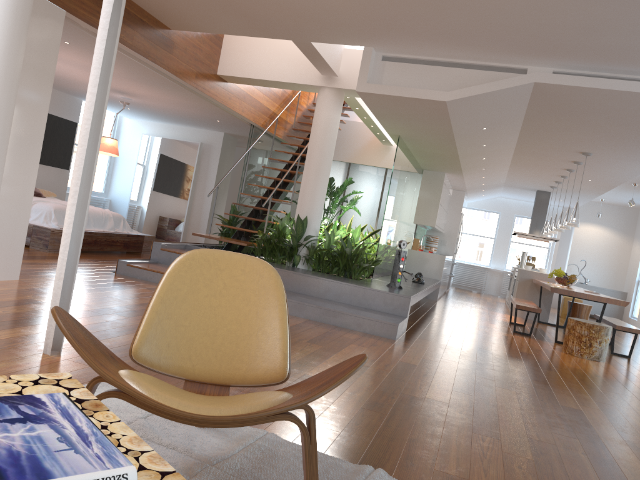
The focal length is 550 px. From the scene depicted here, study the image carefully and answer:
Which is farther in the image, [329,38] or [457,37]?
[329,38]

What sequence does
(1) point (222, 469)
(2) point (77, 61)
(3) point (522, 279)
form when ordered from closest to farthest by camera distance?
(1) point (222, 469)
(2) point (77, 61)
(3) point (522, 279)

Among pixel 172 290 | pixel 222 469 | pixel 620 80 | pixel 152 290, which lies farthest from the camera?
pixel 152 290

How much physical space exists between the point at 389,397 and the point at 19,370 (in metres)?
1.93

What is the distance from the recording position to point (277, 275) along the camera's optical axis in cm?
216

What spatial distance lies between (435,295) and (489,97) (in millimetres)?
5199

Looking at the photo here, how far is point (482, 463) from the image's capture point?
2460mm

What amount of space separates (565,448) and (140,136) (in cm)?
1007

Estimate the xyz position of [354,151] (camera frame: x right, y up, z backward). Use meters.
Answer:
(0.67, 1.75, -10.96)

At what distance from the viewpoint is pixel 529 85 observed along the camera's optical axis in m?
5.04

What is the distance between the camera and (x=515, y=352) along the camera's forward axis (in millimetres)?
5747

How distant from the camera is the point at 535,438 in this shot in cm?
297

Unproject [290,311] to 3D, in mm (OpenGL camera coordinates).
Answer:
(-284, -700, -5425)

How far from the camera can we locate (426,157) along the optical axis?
8555mm

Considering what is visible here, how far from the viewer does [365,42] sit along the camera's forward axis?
17.3 ft

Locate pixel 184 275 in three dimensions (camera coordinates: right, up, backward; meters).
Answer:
(-0.51, -0.13, -2.08)

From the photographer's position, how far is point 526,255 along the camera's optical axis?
11.4 meters

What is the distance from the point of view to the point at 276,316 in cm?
207

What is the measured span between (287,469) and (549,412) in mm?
2218

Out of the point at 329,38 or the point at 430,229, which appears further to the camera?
the point at 430,229

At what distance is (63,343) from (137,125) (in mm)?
8852

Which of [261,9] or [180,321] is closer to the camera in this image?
[180,321]

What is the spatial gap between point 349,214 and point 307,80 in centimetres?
459
